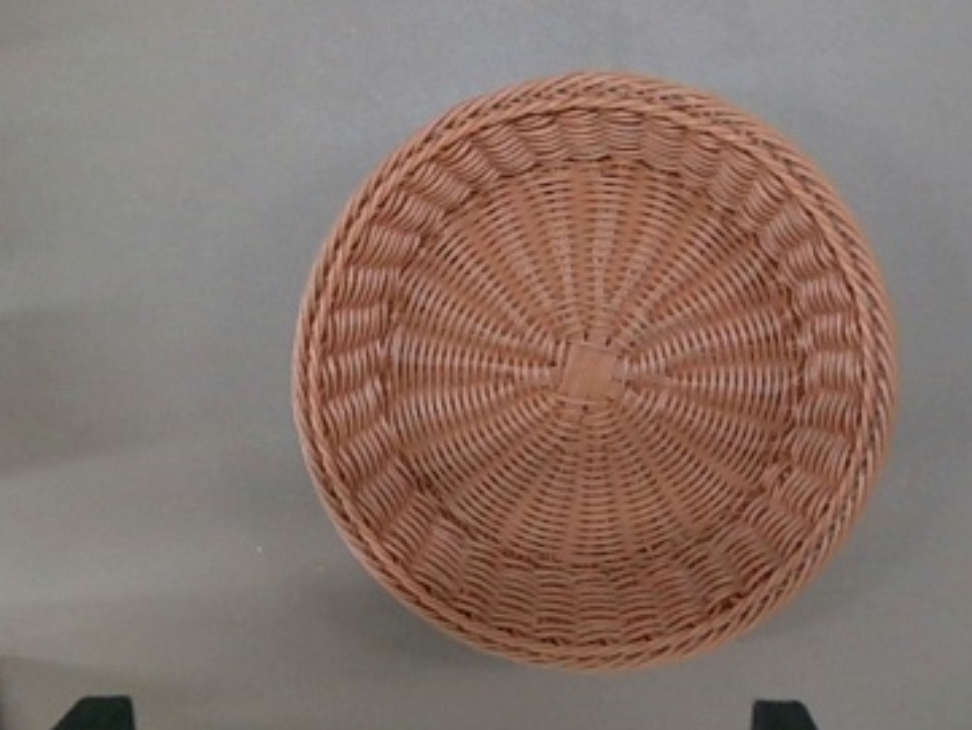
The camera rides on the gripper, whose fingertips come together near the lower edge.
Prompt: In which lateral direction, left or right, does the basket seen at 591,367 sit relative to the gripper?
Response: right

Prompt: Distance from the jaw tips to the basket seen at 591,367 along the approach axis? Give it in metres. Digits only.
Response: 0.387

